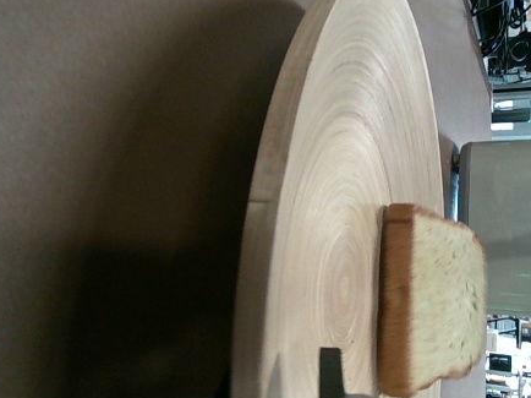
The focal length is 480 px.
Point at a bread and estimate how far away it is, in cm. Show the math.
Position in the image: (433, 314)
Edges: (429, 386), (436, 213)
Size in the image = √((436 - 429)² + (386 - 213)²) = 173 px
Actual size ≈ 11.3 cm
Distance = focal length · actual size / size in the image = 480 · 11.3 / 173 = 31.4 cm
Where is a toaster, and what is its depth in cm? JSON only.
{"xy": [529, 227], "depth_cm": 61.5}
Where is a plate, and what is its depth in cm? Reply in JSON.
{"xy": [327, 165], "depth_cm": 21.8}
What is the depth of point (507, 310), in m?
0.622
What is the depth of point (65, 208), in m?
0.114
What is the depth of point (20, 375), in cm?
10.4
